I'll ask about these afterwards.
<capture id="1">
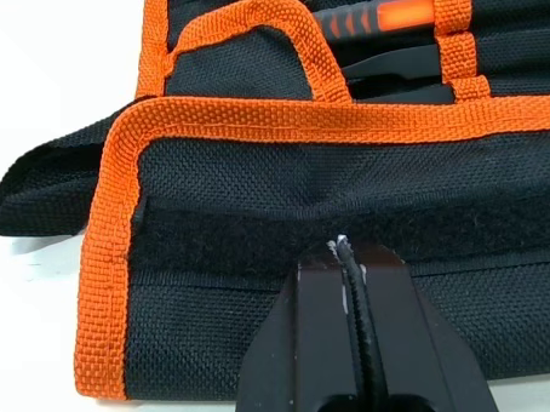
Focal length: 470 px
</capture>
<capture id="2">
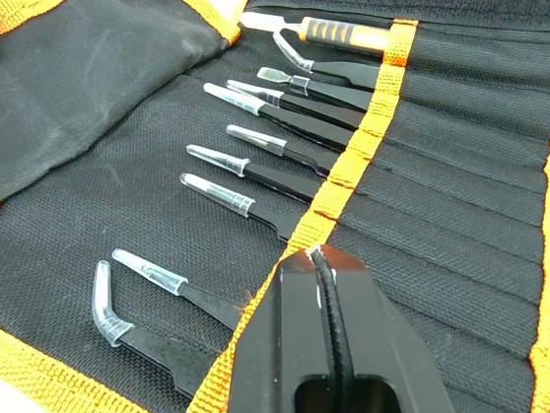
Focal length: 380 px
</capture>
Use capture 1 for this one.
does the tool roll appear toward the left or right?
right
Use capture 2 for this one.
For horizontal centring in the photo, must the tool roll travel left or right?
right
